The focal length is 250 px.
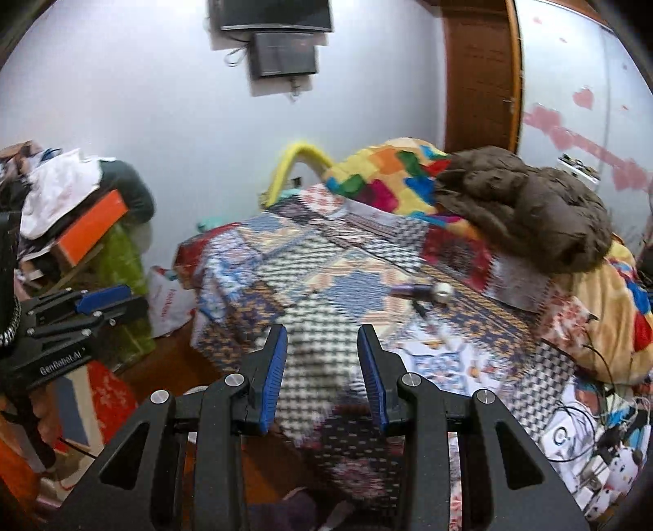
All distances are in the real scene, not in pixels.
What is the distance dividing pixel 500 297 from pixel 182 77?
1473 mm

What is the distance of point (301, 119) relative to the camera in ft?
4.377

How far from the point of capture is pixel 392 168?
0.828 m

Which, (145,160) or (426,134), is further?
(426,134)

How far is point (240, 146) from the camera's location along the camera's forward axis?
1.191 meters

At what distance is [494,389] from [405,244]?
1.498ft

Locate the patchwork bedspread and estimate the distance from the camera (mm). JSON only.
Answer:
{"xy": [327, 286], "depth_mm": 524}

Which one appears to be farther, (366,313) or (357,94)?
(357,94)

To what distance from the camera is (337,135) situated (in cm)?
156.5

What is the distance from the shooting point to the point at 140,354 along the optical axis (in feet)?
2.920

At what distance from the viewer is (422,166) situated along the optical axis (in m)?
0.910

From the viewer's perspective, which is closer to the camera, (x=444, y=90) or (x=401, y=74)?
(x=401, y=74)

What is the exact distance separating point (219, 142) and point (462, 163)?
1.115 metres

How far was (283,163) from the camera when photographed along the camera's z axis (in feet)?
4.467

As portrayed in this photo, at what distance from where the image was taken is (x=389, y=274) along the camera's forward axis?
1.735ft

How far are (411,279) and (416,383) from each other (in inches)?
18.27

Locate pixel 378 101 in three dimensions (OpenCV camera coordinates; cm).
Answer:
(46.6, -133.1, 162.4)

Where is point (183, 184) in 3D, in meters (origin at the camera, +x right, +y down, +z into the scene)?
(-0.685, -0.431, 1.093)
